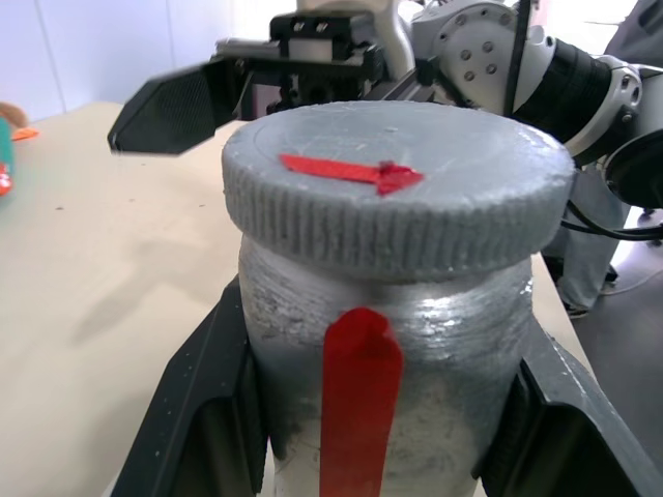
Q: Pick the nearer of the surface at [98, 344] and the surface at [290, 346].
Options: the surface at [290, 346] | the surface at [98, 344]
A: the surface at [290, 346]
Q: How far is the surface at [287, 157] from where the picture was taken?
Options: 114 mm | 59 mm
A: 59 mm
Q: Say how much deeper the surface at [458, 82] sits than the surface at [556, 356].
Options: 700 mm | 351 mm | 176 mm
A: 176 mm
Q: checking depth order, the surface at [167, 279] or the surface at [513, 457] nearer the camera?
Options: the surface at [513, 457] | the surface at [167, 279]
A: the surface at [513, 457]
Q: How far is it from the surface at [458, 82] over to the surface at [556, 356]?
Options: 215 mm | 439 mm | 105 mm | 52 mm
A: 215 mm
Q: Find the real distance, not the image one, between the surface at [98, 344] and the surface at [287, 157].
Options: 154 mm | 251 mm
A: 251 mm
